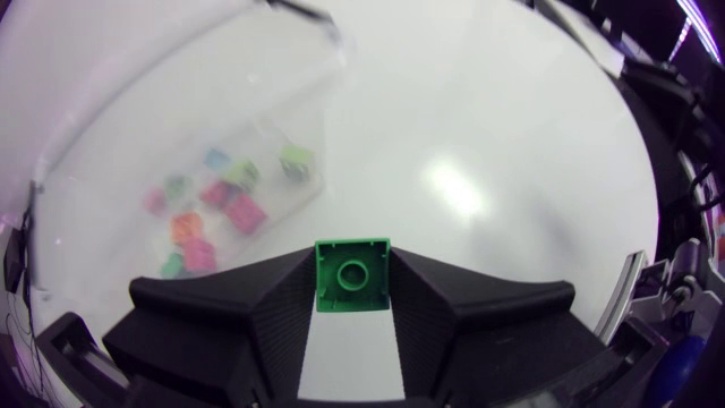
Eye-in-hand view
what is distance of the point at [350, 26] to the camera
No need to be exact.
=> 16 inches.
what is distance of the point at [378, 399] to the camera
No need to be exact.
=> 7 inches.
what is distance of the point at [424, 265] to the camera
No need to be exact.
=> 3 inches.
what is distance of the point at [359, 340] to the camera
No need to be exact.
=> 8 inches.
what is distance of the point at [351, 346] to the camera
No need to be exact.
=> 8 inches.
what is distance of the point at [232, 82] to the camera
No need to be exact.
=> 14 inches.
